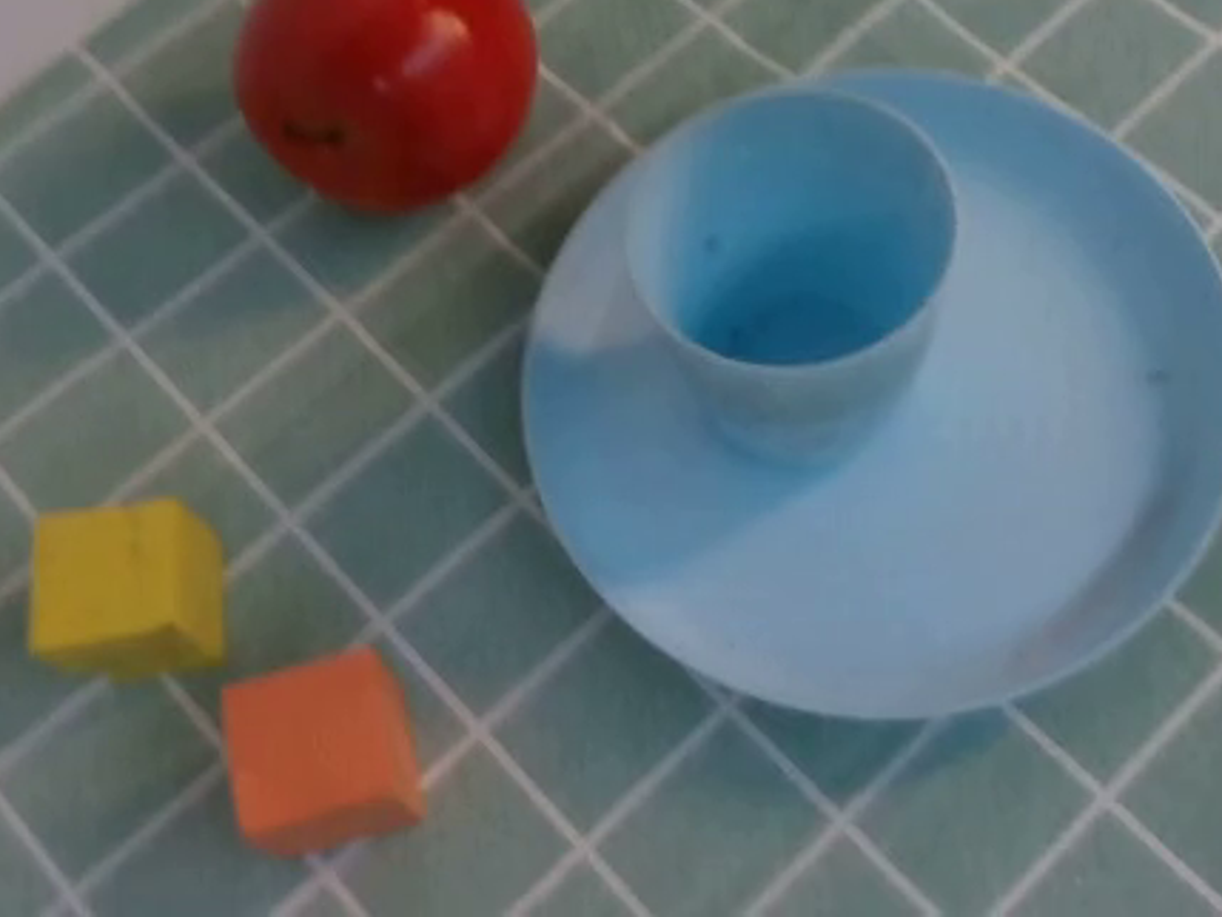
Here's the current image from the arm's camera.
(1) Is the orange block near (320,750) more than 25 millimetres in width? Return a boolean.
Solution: true
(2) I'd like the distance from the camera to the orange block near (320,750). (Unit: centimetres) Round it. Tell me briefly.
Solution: Seen from the camera, the orange block near (320,750) lies at a depth of 40 centimetres.
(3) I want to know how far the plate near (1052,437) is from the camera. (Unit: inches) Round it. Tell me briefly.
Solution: The estimated depth of the plate near (1052,437) from the camera is 18 inches.
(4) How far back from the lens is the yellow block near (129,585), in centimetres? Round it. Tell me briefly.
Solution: The yellow block near (129,585) sits 42 centimetres from the camera.
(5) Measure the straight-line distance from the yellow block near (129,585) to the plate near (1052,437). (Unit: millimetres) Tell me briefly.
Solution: From the yellow block near (129,585) to the plate near (1052,437) it is 234 millimetres.
